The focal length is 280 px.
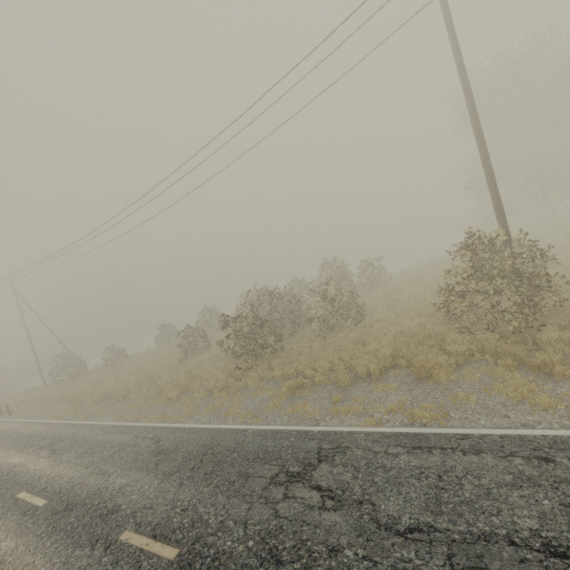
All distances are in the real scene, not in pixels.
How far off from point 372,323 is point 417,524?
10.8m

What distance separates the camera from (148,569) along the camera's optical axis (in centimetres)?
496

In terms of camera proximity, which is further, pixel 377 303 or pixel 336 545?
pixel 377 303

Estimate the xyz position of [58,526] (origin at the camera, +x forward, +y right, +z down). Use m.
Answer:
(6.86, -5.46, 5.82)

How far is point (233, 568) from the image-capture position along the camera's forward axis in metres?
4.48

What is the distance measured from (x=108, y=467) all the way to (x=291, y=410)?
5.98m

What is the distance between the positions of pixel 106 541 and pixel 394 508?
5893mm

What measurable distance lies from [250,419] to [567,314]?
33.8 ft

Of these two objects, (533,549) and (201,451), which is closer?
(533,549)

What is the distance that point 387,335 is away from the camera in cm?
1238

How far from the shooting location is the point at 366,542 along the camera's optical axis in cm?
423

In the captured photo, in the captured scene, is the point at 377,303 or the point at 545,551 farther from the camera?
the point at 377,303

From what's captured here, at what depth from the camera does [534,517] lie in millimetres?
3857

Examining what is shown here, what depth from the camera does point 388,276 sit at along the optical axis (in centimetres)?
2552

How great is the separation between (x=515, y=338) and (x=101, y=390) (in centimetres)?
2239

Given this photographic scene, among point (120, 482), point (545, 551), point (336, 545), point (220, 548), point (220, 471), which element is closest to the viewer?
point (545, 551)

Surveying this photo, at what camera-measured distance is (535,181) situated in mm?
24578

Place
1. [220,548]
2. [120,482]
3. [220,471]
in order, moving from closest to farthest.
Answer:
1. [220,548]
2. [220,471]
3. [120,482]

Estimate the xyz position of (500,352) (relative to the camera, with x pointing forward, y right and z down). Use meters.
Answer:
(8.45, 6.40, 1.99)

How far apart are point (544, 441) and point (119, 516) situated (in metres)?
8.85

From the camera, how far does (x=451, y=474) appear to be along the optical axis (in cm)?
491
